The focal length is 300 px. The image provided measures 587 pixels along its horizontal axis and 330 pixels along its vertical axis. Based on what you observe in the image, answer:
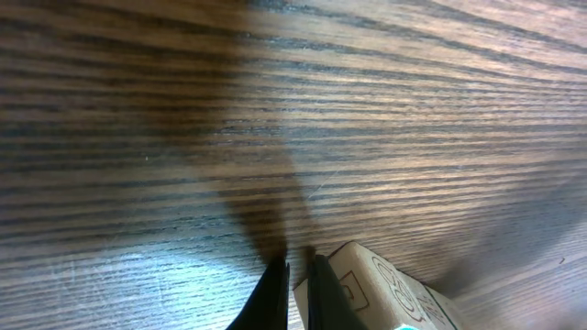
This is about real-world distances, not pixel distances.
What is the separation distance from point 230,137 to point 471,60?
6.2 centimetres

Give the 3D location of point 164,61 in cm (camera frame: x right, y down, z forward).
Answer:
(-2.3, -1.9, 5.3)

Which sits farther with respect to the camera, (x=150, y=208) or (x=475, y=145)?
(x=475, y=145)

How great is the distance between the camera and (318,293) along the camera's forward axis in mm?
72

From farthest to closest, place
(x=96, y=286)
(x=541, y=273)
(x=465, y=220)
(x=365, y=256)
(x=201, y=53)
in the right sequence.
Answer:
(x=541, y=273) > (x=465, y=220) > (x=365, y=256) > (x=96, y=286) > (x=201, y=53)

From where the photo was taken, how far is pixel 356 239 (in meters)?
0.101

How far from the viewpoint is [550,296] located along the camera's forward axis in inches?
8.84

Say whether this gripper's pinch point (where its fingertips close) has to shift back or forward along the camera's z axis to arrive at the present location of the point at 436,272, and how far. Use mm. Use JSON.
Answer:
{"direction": "forward", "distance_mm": 41}

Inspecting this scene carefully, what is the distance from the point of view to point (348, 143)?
76 mm

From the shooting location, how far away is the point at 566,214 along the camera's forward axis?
0.147 m

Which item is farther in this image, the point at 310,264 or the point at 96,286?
the point at 310,264

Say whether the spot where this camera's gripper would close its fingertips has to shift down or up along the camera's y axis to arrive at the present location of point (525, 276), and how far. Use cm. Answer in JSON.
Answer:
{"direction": "down", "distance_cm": 3.4}

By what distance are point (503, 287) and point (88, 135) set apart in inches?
8.69

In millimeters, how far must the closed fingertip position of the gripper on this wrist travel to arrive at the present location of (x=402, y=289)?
39

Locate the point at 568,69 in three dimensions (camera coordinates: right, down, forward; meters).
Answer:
(0.081, -0.029, 0.087)

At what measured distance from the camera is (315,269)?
0.083 meters

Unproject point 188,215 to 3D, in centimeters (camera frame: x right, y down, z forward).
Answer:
(-2.6, 1.2, 7.3)

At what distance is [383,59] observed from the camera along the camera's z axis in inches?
2.61

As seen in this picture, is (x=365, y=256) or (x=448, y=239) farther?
(x=448, y=239)

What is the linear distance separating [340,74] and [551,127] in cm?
8.6

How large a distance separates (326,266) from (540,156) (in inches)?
3.58

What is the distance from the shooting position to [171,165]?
0.064 m

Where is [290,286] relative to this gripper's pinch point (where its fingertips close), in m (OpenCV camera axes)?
(-0.001, 0.009, 0.009)

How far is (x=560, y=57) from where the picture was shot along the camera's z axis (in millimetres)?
83

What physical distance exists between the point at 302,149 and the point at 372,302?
1.87 inches

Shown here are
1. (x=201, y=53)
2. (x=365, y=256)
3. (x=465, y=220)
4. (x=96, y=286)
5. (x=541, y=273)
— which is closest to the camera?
(x=201, y=53)

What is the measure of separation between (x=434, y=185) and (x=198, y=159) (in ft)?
0.246
